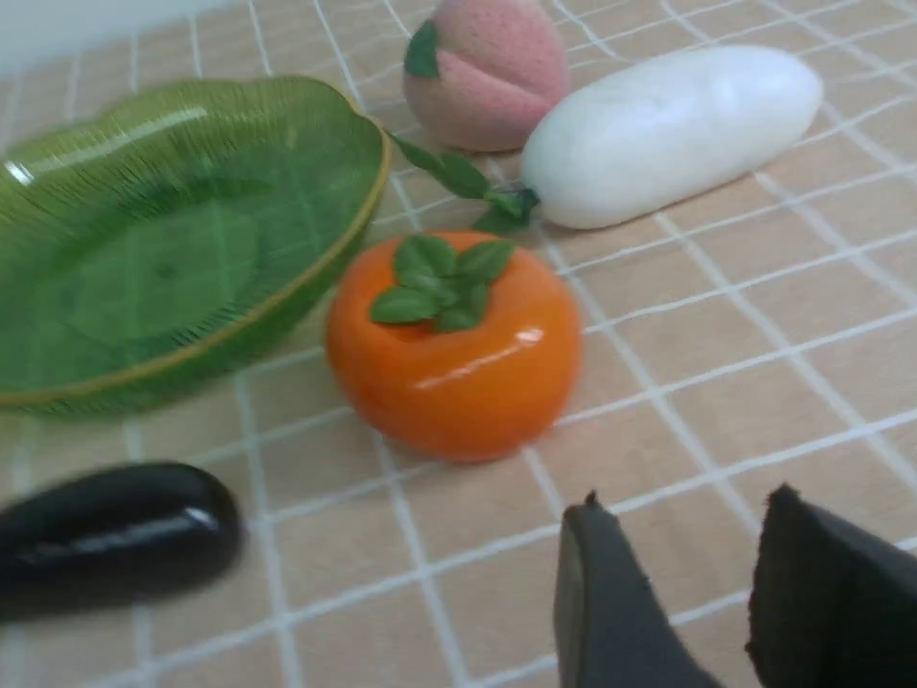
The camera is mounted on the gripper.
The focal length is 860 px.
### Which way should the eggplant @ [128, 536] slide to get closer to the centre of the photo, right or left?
right

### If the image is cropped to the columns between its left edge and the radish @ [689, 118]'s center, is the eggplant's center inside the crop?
yes

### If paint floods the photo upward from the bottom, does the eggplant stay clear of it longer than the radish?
no

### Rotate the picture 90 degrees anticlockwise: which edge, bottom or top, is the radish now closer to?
top

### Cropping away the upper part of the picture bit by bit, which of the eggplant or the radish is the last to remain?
the eggplant

